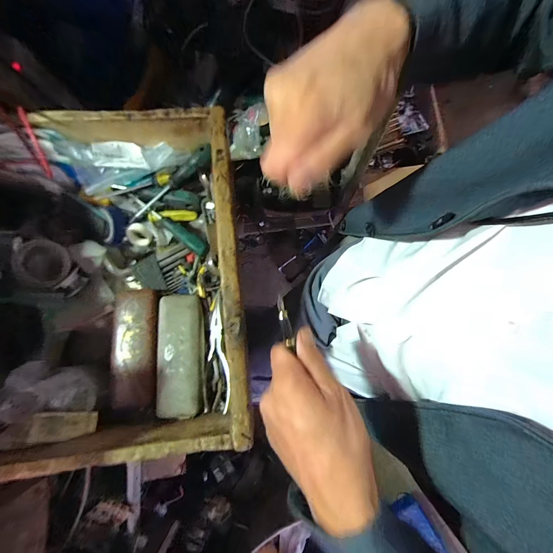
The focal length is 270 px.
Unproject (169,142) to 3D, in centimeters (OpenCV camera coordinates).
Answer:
(-14.7, -18.4, 37.3)

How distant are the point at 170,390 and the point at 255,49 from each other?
25.18 inches

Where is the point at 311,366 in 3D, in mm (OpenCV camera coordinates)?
(30, 78, 234)

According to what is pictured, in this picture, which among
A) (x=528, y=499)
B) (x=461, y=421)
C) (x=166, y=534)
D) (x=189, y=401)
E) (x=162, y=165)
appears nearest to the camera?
(x=528, y=499)

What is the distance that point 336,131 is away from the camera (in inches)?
7.47

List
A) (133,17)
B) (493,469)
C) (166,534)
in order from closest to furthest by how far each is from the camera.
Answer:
(493,469)
(133,17)
(166,534)

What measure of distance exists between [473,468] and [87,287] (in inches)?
18.08

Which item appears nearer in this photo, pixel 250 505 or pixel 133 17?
pixel 133 17

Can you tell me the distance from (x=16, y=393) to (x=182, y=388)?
6.59 inches

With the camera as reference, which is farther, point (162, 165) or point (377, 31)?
point (162, 165)

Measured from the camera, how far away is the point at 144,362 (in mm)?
338

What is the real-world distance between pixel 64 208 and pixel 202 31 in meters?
0.48

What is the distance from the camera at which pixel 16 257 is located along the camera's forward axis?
0.34m

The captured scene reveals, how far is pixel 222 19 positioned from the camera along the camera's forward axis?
1.825 ft

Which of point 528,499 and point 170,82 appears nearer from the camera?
point 528,499

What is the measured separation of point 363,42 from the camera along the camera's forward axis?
0.601 feet

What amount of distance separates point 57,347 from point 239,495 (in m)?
0.80

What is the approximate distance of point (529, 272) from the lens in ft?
0.61

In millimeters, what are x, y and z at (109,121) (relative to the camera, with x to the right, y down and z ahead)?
(-201, -187, 327)

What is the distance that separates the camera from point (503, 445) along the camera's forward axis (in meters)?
0.19

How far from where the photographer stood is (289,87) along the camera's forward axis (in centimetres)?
18.7

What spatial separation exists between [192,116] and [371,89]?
0.24 metres

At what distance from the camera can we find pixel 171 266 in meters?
0.40
